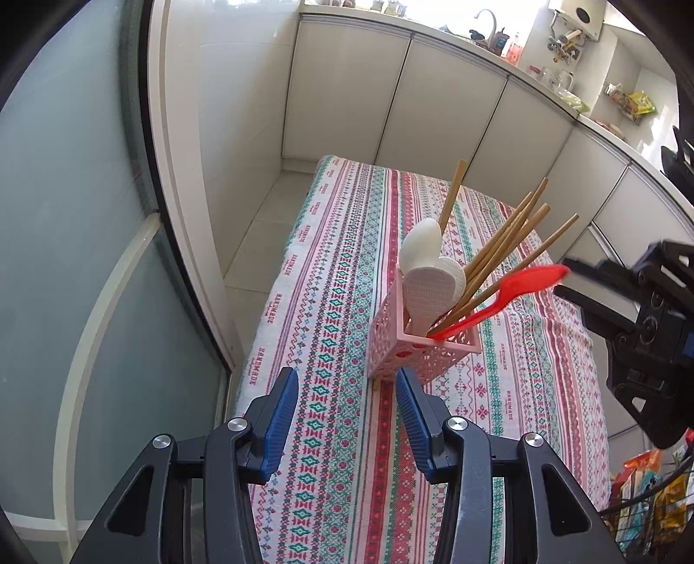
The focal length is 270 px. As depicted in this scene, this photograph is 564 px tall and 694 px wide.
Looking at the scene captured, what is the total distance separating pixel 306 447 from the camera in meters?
0.223

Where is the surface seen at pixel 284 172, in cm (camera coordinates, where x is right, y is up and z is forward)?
(-28.9, 60.3, 109.0)

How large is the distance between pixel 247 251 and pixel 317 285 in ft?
1.796

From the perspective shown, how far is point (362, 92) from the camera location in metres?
0.773

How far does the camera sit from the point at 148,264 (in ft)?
0.637

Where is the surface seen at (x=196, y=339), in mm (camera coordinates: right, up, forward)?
(-220, -50, 341)

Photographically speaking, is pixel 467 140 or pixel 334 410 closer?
pixel 334 410

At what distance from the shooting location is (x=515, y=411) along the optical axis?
284 mm

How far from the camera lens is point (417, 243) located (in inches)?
8.22

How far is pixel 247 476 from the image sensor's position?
0.061m

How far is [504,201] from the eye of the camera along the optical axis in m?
1.090

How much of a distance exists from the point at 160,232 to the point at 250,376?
16.7 cm

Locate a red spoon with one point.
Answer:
(508, 294)

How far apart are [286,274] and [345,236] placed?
0.410 ft

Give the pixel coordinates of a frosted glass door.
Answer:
[64,217]

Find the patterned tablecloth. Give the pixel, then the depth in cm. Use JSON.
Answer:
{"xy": [347, 303], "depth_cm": 32.7}

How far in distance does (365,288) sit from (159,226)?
0.831 feet

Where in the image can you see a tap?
(493, 32)

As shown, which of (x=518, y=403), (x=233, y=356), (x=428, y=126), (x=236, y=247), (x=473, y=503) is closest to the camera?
(x=473, y=503)

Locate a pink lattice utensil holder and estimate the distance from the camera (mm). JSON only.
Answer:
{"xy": [417, 351], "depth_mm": 210}

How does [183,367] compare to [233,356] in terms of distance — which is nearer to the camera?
[183,367]

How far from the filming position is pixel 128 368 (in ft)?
0.573
